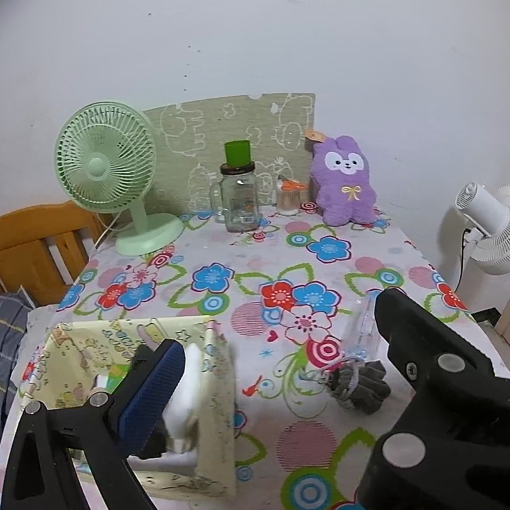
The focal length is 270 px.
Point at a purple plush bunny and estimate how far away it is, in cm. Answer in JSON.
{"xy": [345, 182], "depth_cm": 56.7}
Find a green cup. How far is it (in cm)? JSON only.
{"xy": [238, 154], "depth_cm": 49.4}
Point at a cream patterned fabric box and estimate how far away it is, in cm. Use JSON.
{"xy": [214, 402], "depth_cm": 17.5}
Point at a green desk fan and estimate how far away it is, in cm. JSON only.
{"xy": [107, 166], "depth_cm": 36.2}
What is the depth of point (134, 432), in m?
0.065
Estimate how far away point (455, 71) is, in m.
0.533
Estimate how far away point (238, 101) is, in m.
0.544
